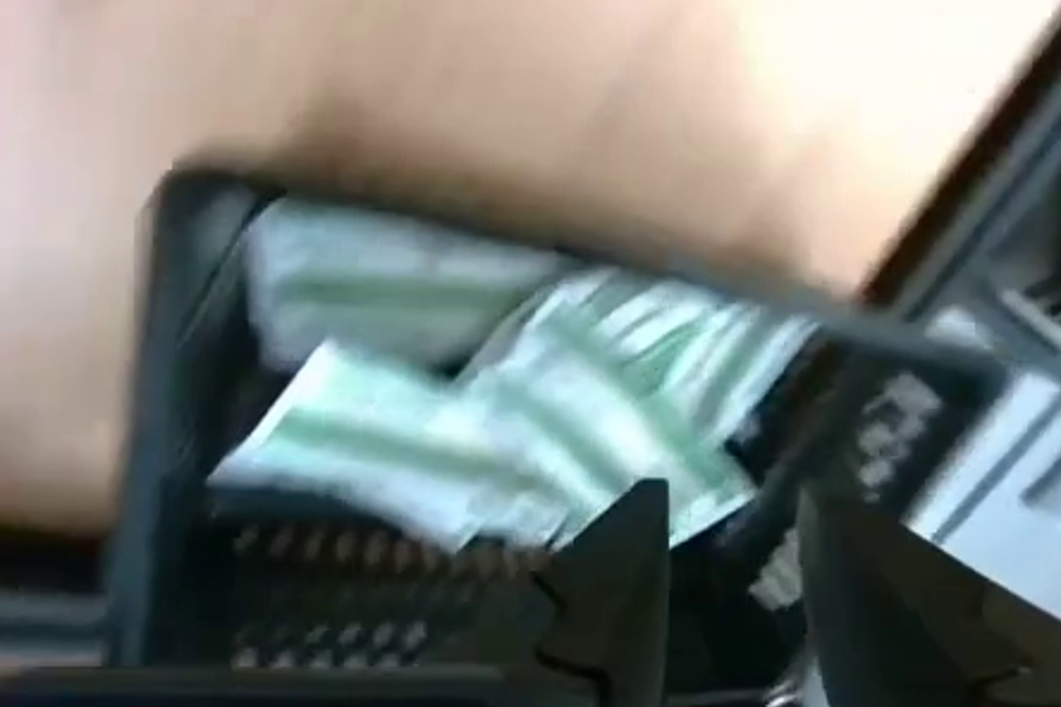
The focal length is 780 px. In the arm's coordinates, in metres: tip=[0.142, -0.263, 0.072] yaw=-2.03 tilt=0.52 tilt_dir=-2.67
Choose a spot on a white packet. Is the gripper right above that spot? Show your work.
White packet: at (378, 283)
Going straight down, the gripper lands at: (539, 274)
Gap right in the picture ≈ -0.032 m
Gap up in the picture ≈ 0.006 m
Picture right, in the arm's axes = (cos(yaw), sin(yaw)) = (cos(-2.03), sin(-2.03)) = (-0.443, -0.896)
Picture up, in the arm's axes = (-sin(yaw), cos(yaw)) = (0.896, -0.443)
Move = gap right × picture right + gap up × picture up = -0.032 × (-0.443, -0.896) + 0.006 × (0.896, -0.443) = (0.020, 0.026) m
Target = tip + move = (0.142, -0.263) + (0.020, 0.026) = (0.162, -0.237) m
Length of the move = √(0.020² + 0.026²) = 0.033 m
Lined up (within 0.02 m)? 0.033 ≥ 0.02, so no
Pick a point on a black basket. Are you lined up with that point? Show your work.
Black basket: at (283, 583)
Going straight down, the gripper lands at: (539, 274)
Gap right in the picture ≈ -0.068 m
Gap up in the picture ≈ -0.063 m
Picture right, in the arm's axes = (cos(yaw), sin(yaw)) = (cos(-2.03), sin(-2.03)) = (-0.443, -0.896)
Picture up, in the arm's axes = (-sin(yaw), cos(yaw)) = (0.896, -0.443)
Move = gap right × picture right + gap up × picture up = -0.068 × (-0.443, -0.896) + (-0.063) × (0.896, -0.443) = (-0.026, 0.089) m
Target = tip + move = (0.142, -0.263) + (-0.026, 0.089) = (0.116, -0.174) m
Length of the move = √((-0.026)² + 0.089²) = 0.093 m
Lined up (within 0.02 m)? 0.093 ≥ 0.02, so no
